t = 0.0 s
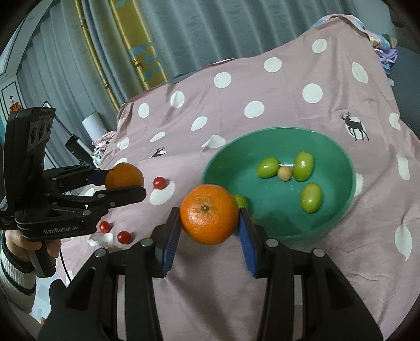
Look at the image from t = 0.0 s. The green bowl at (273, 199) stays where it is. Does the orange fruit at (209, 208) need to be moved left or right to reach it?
right

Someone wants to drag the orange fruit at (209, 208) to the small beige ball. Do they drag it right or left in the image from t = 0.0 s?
right

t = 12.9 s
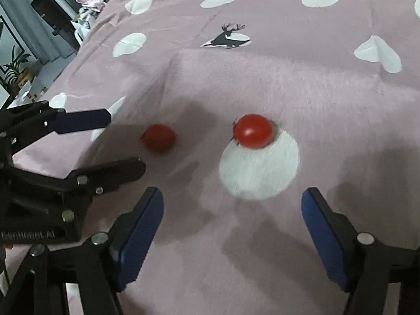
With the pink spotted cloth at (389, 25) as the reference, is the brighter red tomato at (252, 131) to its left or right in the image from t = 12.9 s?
left

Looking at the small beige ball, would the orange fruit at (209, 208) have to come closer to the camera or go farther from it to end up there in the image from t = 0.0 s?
farther

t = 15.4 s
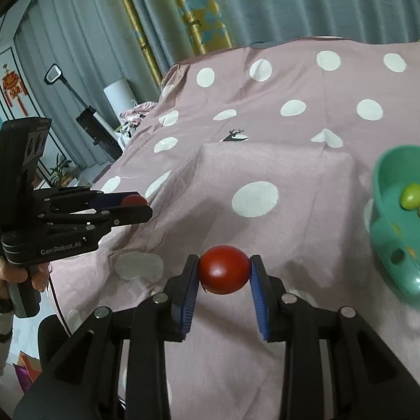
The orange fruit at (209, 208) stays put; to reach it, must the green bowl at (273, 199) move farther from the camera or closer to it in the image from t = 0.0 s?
closer

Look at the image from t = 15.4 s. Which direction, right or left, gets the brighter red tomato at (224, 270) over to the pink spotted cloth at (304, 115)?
right

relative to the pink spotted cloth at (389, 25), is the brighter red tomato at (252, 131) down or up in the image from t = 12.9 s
down

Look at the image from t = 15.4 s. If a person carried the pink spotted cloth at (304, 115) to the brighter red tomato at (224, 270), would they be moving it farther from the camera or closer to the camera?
closer

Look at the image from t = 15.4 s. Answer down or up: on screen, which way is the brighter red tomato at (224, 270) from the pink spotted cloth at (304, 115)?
down

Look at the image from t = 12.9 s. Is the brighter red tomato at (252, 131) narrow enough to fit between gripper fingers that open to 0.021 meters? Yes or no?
No.

